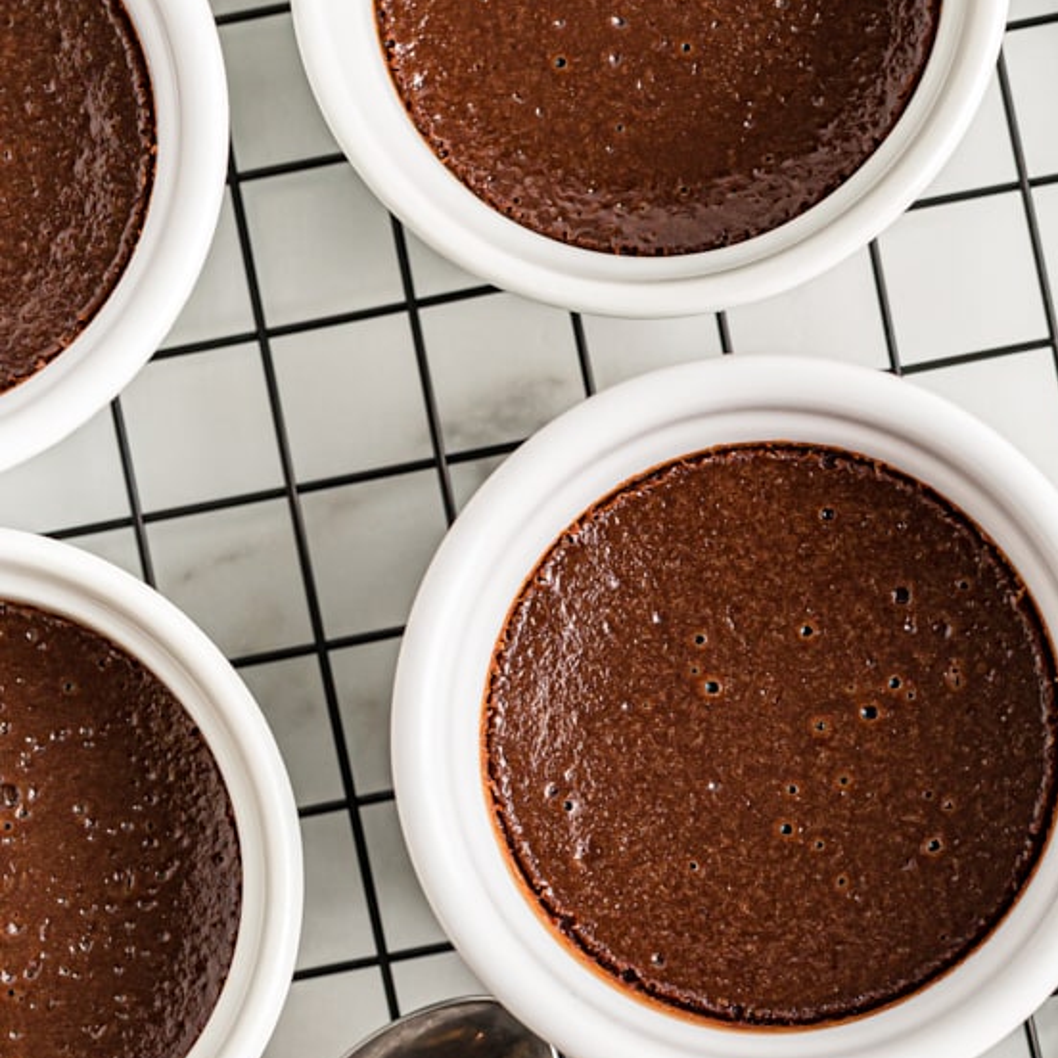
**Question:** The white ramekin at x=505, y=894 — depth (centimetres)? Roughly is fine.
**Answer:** about 34 centimetres

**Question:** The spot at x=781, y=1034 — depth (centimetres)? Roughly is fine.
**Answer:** about 35 centimetres

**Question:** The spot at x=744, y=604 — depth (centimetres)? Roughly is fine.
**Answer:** about 35 centimetres

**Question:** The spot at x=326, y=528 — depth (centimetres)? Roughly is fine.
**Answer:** about 37 centimetres

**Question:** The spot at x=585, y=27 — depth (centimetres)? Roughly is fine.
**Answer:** about 35 centimetres

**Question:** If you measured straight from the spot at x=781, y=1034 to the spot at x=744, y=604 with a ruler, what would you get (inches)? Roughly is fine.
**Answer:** about 2 inches

